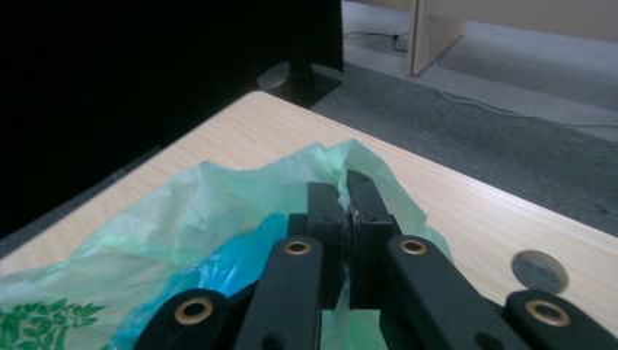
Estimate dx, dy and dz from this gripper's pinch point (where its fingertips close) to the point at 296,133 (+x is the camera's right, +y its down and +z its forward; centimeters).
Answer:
(-2.9, -7.6, 42.0)

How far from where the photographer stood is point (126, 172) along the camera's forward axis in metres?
1.300

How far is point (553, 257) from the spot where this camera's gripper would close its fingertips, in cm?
33.9

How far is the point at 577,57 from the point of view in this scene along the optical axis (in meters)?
1.615

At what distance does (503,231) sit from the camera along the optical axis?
14.08 inches

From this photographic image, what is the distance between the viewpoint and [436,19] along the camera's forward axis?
1615 mm

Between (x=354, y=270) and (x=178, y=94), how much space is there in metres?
1.383

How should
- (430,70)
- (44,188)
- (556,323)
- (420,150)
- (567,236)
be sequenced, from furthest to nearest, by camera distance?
1. (430,70)
2. (420,150)
3. (44,188)
4. (567,236)
5. (556,323)

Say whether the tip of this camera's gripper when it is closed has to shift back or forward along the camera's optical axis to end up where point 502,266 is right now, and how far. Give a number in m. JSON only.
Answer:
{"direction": "forward", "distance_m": 0.220}

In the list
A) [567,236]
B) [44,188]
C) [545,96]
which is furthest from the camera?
[545,96]

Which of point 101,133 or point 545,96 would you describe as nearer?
point 101,133

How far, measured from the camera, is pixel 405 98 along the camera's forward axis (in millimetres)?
1589

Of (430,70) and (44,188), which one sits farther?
(430,70)

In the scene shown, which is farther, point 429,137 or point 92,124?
point 429,137

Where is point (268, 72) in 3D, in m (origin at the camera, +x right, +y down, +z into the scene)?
(-0.212, -0.550, 1.695)

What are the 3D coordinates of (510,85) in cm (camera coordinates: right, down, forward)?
(99.3, -44.0, 154.4)

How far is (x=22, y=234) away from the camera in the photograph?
1142 mm

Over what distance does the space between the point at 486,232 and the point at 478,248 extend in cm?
2.4

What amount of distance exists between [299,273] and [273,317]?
1.3cm

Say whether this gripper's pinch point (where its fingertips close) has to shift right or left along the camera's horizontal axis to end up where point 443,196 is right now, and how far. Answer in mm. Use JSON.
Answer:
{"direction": "right", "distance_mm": 163}

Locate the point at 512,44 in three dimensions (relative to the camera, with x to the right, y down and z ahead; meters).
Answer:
(1.160, -0.743, 1.789)

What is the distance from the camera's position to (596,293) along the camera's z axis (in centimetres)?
30.1

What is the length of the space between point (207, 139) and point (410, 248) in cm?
52.9

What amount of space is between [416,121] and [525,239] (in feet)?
3.871

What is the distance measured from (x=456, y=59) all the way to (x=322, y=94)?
80.1cm

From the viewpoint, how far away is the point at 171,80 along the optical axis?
1249 millimetres

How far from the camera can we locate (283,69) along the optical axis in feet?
5.707
